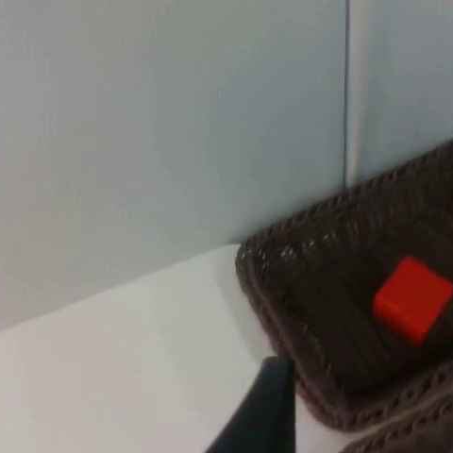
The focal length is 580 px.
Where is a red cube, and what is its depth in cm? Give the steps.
Position in the image: (411, 301)
Opposite edges: (392, 327), (431, 270)
Size in the image = sqrt((431 - 392)^2 + (327 - 270)^2) = 69 px
Physical size ≈ 5.9 cm
Distance = focal length * physical size / size in the image = 580 * 5.9 / 69 = 49.6 cm
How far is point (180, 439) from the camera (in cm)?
49.9
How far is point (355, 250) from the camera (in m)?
0.557
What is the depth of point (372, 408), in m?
0.428
